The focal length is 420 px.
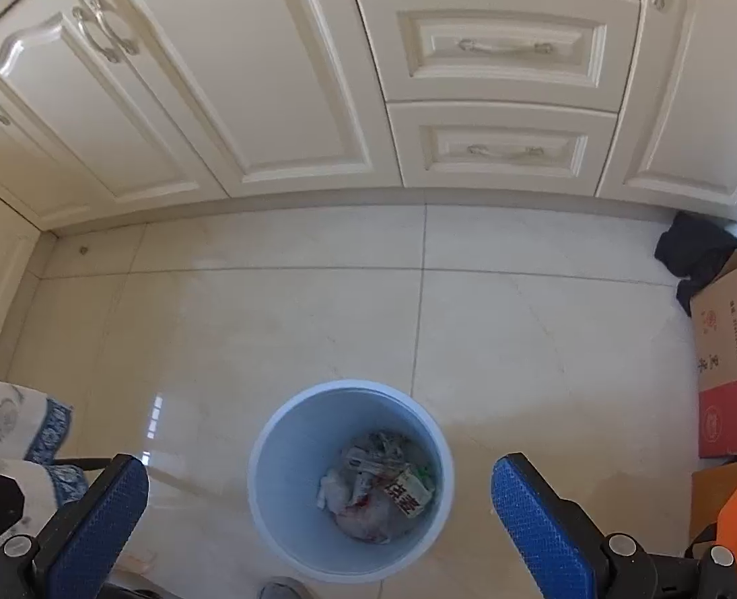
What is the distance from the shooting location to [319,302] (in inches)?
33.59

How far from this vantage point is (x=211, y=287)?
0.924 metres

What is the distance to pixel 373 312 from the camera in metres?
0.823

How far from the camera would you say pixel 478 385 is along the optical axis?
0.726 metres

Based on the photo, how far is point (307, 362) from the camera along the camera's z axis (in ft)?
2.631

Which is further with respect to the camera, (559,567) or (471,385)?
(471,385)

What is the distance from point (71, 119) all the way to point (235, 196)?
0.442 m

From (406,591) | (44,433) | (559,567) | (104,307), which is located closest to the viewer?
(559,567)

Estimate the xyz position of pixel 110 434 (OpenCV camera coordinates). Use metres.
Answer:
(-0.602, 0.310, 0.801)

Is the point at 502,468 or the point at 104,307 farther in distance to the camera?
the point at 104,307

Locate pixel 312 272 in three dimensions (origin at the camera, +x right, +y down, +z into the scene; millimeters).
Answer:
(-119, -58, 887)

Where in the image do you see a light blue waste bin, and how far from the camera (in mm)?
(283, 434), 511 mm

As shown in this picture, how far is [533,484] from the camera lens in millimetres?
91

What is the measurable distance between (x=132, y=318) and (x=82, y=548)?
1.025 metres

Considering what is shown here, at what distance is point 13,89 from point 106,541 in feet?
3.191

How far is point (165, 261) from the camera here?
3.242 feet

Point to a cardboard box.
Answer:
[730, 360]

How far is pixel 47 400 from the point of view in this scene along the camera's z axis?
0.381 metres

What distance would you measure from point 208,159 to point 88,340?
1.945 ft
